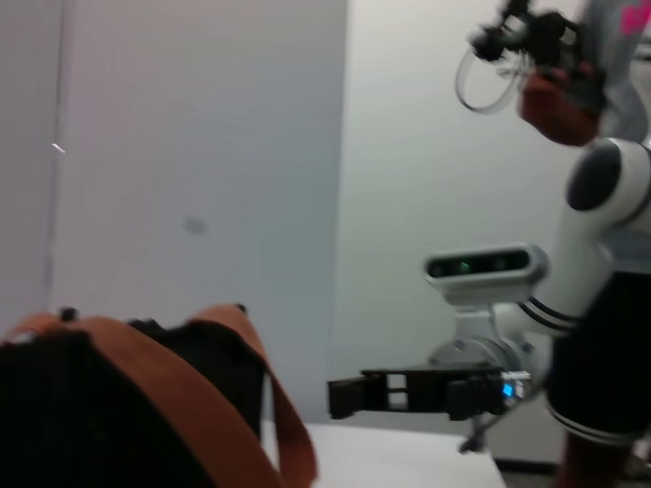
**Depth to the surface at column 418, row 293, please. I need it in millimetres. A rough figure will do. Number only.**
1858

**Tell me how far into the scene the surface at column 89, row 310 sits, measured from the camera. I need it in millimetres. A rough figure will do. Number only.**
828

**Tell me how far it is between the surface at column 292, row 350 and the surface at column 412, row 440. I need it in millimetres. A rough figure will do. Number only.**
189

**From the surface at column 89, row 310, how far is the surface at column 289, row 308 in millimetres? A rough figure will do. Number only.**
266

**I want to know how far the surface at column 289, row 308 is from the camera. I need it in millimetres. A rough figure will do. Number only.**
823

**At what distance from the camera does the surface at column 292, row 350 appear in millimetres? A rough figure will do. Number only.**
821

